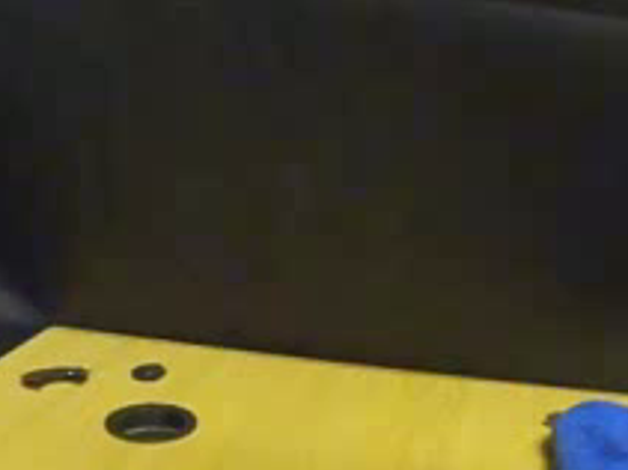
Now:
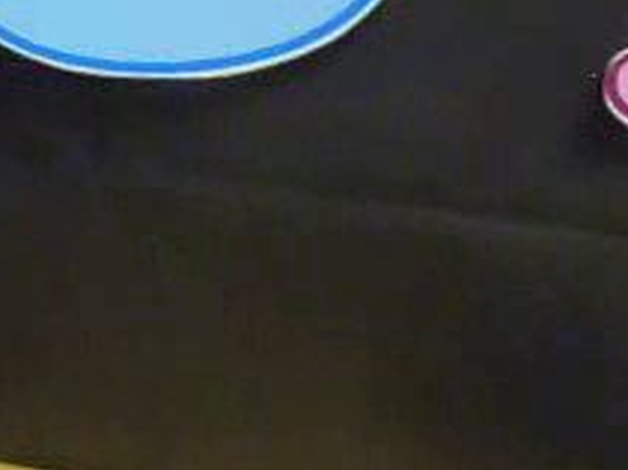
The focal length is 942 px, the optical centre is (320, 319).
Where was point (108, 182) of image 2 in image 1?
out of view
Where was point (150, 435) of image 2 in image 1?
[251, 287]
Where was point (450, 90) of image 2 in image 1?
out of view
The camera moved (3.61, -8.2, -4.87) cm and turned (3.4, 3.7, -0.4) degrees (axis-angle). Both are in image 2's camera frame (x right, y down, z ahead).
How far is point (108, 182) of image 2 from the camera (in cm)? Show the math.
Same point in image 1: out of view, so can't triangulate
Depth ≈ 56.0 cm
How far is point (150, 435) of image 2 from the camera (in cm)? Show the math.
Same point in image 1: (251, 287)
Lens distortion: too large to triangulate
Depth ≈ 66.2 cm
